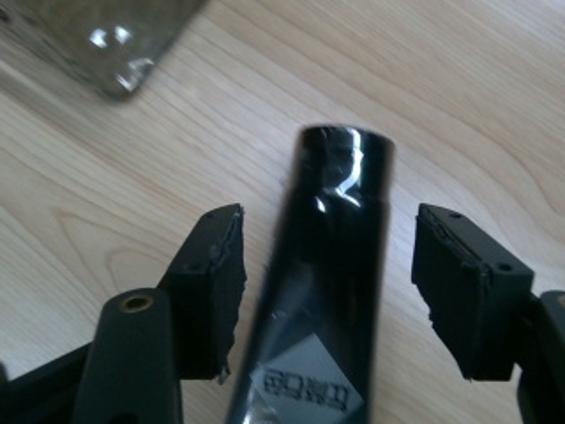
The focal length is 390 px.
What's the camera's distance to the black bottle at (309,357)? I'd estimate 11.6 centimetres.
